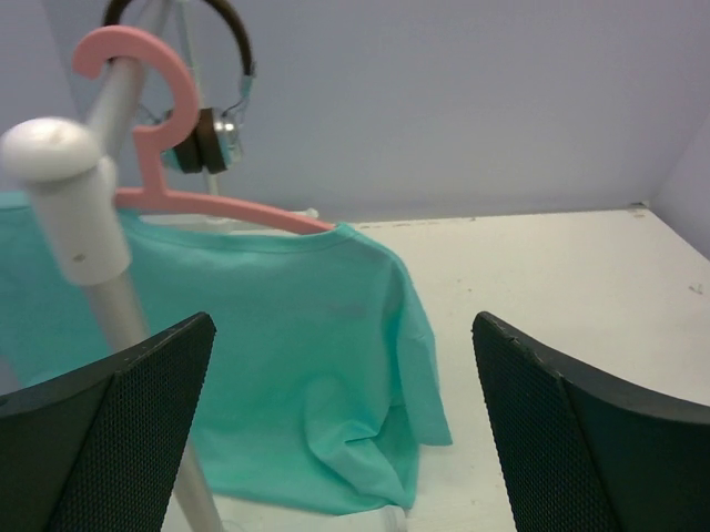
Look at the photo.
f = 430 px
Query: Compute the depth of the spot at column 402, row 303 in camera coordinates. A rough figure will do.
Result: 38 centimeters.
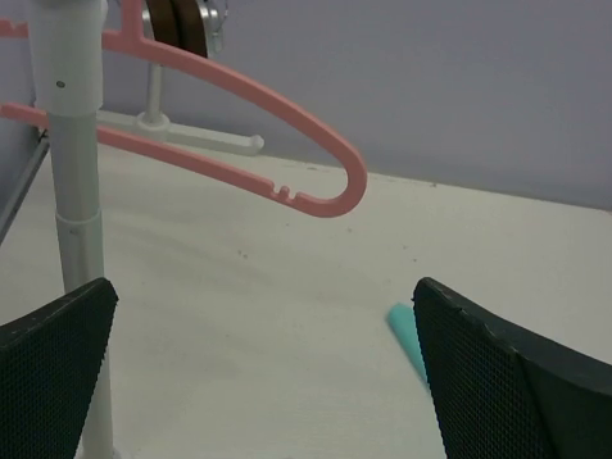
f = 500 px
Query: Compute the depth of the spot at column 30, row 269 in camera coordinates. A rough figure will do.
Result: 59 centimeters.
